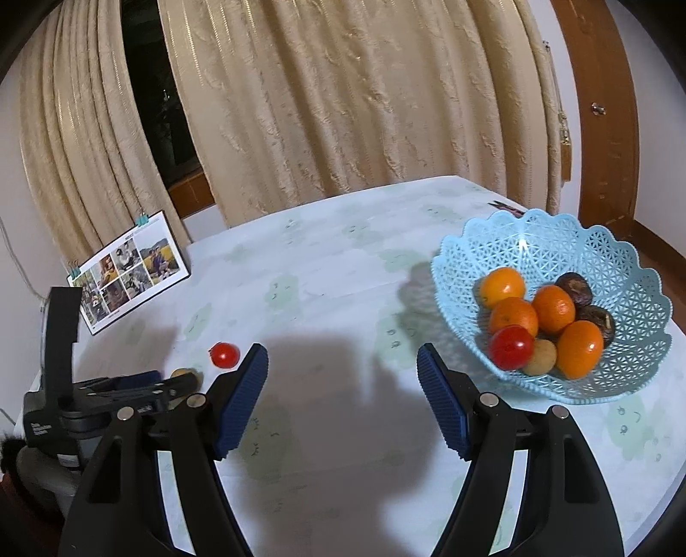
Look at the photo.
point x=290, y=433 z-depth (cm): 16
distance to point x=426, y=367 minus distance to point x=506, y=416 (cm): 4
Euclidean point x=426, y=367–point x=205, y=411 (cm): 9
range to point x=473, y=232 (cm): 22
